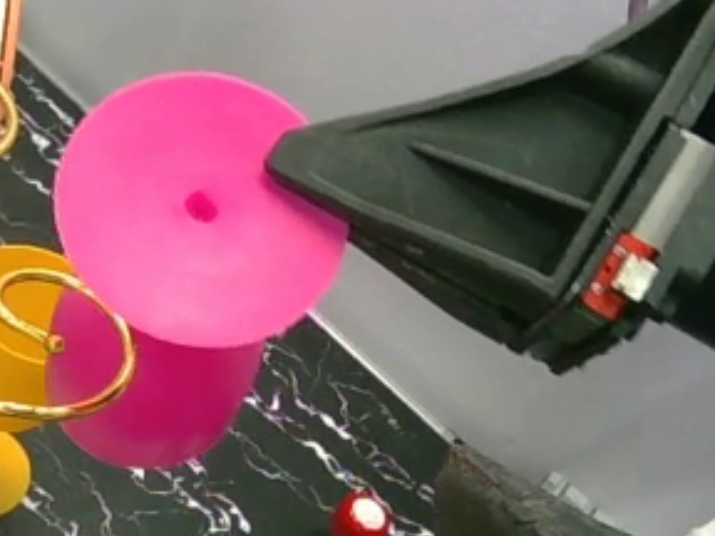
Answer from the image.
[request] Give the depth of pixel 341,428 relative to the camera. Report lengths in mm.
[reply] 780 mm
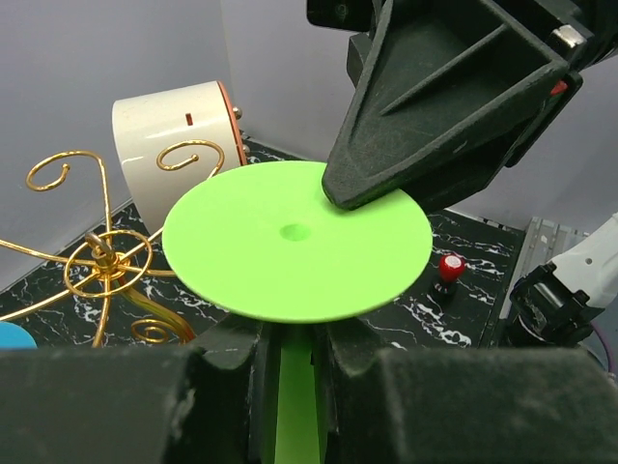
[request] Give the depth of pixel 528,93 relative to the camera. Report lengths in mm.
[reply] 113 mm
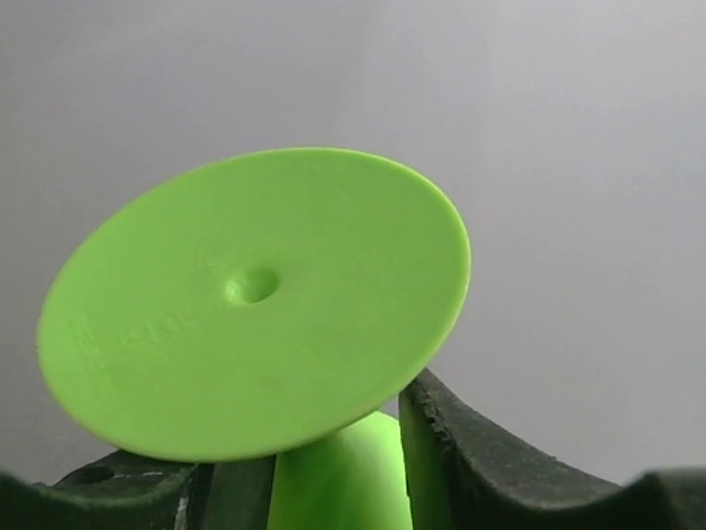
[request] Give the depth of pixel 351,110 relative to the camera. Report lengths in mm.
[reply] 558 mm
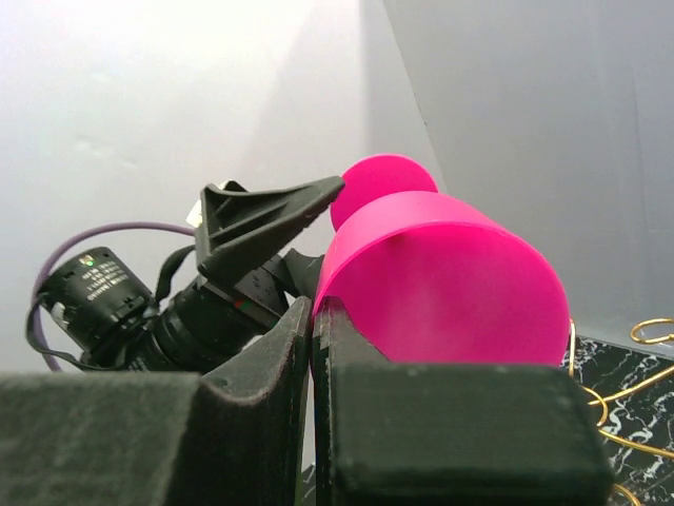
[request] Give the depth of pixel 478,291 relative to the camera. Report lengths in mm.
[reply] 161 mm
